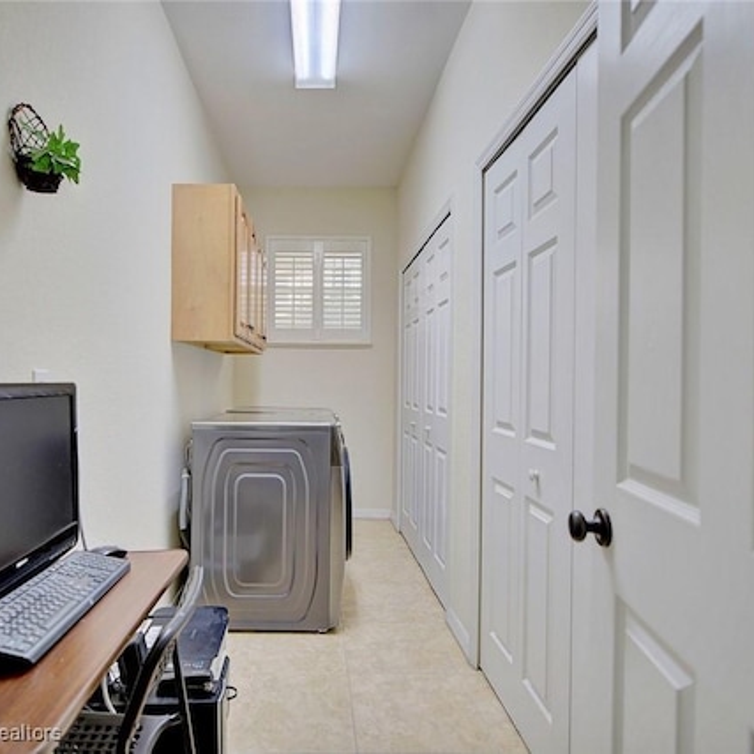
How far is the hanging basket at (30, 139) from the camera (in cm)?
127.2
